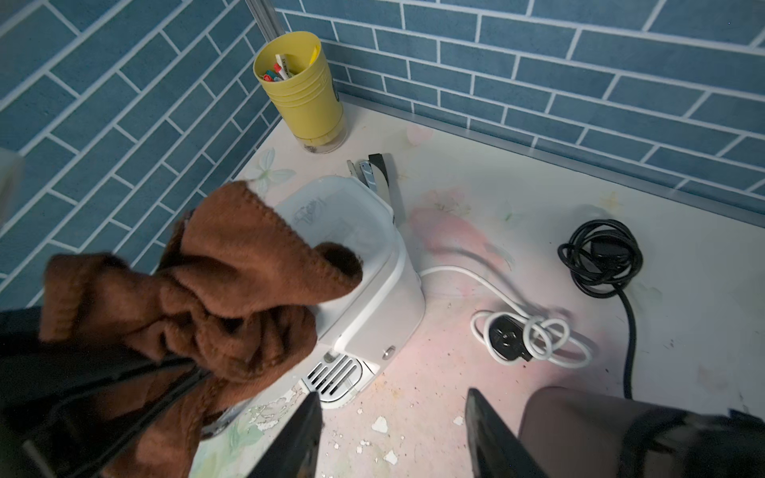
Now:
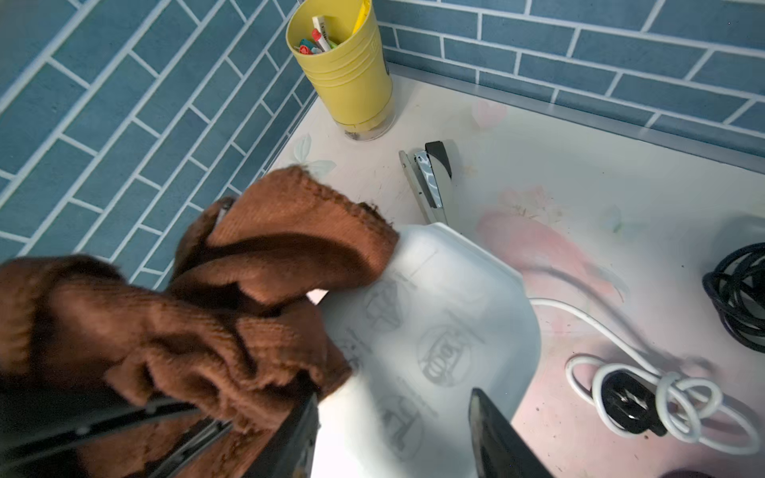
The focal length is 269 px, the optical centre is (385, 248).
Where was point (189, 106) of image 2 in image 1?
[165, 119]
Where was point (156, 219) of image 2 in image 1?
[126, 215]
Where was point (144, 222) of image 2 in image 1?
[114, 217]
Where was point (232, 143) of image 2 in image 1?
[203, 153]
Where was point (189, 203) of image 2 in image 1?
[159, 203]
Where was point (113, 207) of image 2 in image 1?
[87, 201]
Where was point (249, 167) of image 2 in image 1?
[217, 174]
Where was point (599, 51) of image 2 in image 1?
[490, 91]
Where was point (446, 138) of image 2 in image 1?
[385, 152]
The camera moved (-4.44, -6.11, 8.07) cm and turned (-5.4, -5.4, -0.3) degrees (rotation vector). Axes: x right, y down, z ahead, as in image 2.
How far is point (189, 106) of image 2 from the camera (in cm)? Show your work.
Same point in image 1: (165, 119)
Lens distortion: small, but non-square pixels can throw off triangulation
Depth by eye ≈ 41.3 cm
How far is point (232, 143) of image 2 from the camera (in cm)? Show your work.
Same point in image 1: (203, 153)
Lens distortion: small
With the camera's turn undone = (203, 153) rotated by (5.4, 5.4, 0.3) degrees = (232, 129)
Shift in y = 129 − 143 = -14 px
Pixels from centre = 129 − 248 = -119 px
Depth = (focal length × move down − pixels from centre × move ahead) / shift = (269 × (-6.11) − (-119) × 8.07) / (-14) = (-1643.59 − (-960.33)) / (-14) = -683.26 / (-14) = 48.8 cm
